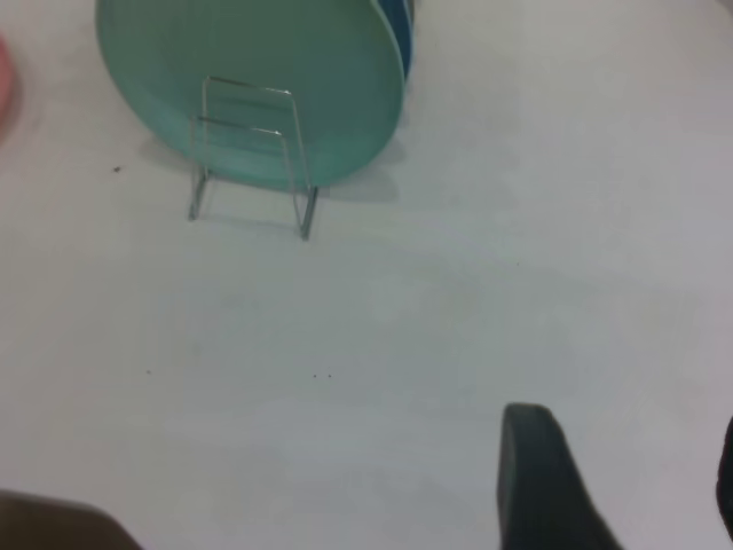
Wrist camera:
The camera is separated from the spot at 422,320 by 18.9 inches.
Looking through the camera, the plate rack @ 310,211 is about 20.5 inches away.
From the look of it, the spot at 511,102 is 23.4 inches from the camera.
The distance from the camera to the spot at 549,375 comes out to 18.4 inches.
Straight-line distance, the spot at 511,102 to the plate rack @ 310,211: 8.1 inches.
